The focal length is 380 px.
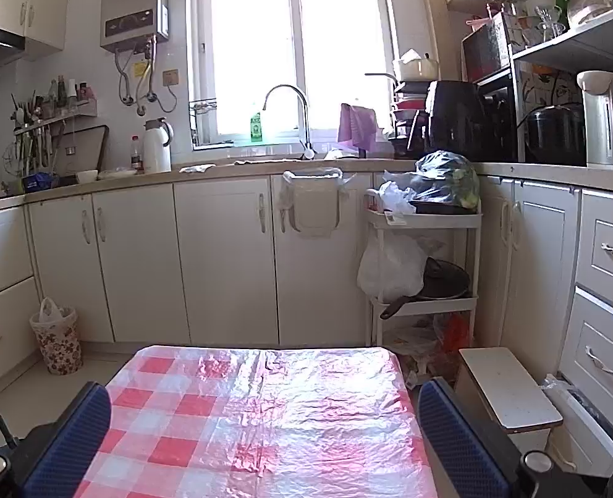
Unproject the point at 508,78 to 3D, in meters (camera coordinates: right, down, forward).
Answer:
(0.777, -0.651, 1.188)

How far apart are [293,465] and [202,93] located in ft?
6.264

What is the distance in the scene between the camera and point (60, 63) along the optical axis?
1.678m

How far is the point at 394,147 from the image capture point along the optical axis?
5.720ft

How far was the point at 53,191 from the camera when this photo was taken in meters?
1.339

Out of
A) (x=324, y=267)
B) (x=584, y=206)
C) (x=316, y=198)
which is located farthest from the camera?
(x=324, y=267)

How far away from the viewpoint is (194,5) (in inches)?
68.54

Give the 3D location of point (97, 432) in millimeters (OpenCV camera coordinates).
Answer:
(-63, 56, 94)

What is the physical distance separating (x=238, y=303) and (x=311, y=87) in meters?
1.176

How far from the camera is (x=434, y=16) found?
163.5cm

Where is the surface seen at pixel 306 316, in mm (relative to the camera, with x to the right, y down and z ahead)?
(3, 259, 1446)

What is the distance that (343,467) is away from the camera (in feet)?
1.304

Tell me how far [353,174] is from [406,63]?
705mm

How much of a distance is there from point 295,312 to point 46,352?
107.7cm

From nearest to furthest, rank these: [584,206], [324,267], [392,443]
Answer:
[392,443], [584,206], [324,267]

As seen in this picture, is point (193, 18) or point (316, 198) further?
point (193, 18)

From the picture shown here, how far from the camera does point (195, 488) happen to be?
0.356 meters

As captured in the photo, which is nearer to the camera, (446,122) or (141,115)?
(446,122)

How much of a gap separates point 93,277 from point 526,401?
159.7 cm

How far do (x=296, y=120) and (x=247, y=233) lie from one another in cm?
79.5

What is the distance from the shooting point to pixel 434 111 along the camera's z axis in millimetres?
1323

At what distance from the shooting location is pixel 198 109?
186.3cm
